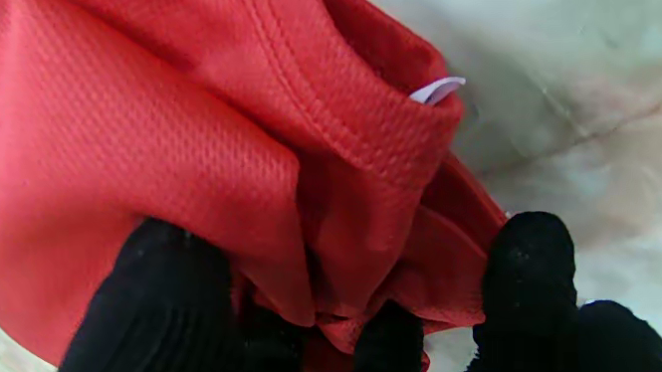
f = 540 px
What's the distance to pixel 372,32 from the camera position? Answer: Measured from the camera, pixel 372,32 is 117 millimeters away.
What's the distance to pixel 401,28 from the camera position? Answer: Measured from the camera, pixel 401,28 is 119 millimeters away.
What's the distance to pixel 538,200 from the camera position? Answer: Measured from the camera, pixel 538,200 is 131 millimeters away.
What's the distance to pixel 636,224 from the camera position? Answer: Measured from the camera, pixel 636,224 is 125 millimeters away.
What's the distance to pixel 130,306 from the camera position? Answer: Measured from the camera, pixel 130,306 is 69 millimeters away.
